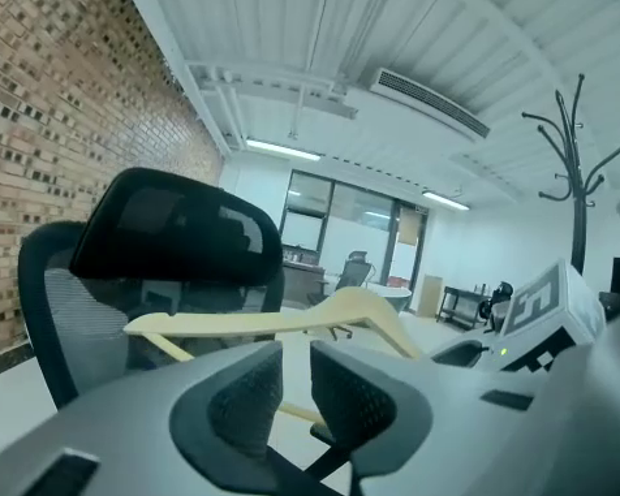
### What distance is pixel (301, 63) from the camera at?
About 2.234 m from the camera.

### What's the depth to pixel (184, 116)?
Somewhere near 2.519 m.

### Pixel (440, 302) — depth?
Somewhere near 6.841 m.

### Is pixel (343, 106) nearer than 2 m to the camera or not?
no

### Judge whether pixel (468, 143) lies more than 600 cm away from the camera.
no

